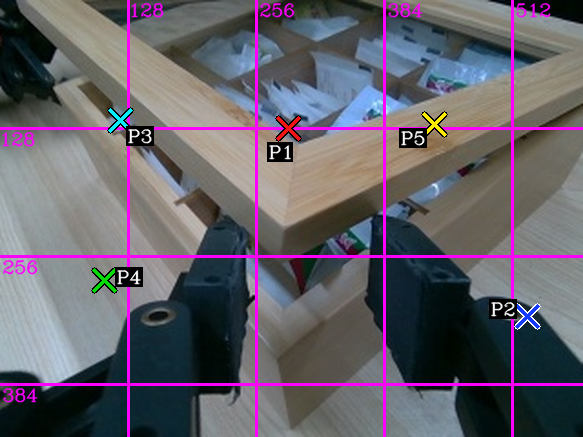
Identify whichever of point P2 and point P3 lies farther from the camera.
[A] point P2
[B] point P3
[B]
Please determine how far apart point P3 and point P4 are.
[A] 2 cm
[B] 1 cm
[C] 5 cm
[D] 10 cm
[D]
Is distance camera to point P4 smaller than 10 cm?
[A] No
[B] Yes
[A]
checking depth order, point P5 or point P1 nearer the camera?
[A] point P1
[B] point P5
[B]
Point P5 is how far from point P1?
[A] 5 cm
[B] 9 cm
[B]
